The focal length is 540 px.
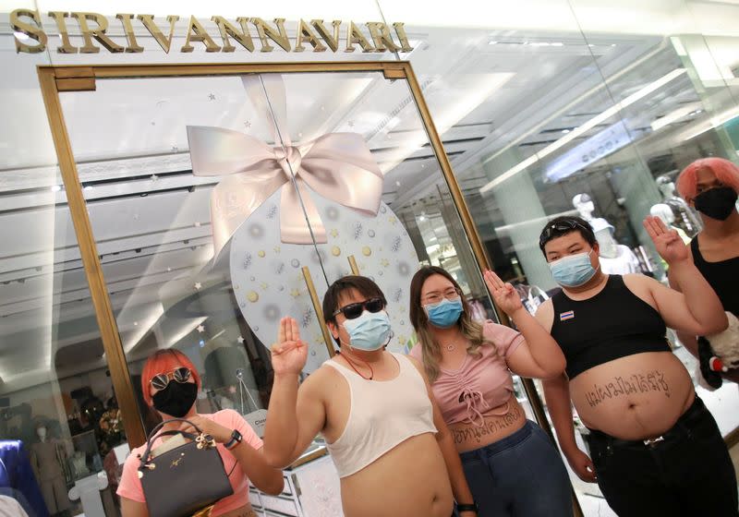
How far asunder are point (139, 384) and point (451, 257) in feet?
5.94

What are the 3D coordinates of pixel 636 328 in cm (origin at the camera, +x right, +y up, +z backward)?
(98, -26, -197)

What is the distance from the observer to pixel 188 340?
7.93ft

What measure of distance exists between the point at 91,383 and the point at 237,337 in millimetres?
625

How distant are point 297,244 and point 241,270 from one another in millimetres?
338

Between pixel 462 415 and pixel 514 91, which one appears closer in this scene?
pixel 462 415

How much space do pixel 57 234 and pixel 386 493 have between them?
1.79 m

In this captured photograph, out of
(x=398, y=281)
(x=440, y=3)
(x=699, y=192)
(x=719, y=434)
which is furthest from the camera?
(x=440, y=3)

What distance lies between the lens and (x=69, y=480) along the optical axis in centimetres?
204

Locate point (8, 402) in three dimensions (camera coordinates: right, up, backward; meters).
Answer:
(-1.40, -0.56, -2.08)

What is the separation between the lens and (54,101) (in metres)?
2.47

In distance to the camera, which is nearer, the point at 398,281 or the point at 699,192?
the point at 699,192

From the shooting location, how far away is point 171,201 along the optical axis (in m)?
2.59

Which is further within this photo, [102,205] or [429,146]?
[429,146]

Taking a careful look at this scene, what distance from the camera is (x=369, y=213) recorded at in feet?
10.0

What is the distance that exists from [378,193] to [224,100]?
98 centimetres

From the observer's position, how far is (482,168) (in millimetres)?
3764

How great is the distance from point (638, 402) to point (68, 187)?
8.12 ft

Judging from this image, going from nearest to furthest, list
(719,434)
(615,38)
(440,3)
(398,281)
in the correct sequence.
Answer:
(719,434) < (398,281) < (440,3) < (615,38)

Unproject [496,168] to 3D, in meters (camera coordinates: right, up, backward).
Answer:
(0.93, 0.66, -3.95)

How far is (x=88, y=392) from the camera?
2186 mm

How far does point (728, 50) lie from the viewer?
5387mm

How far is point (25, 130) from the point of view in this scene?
2.40 m
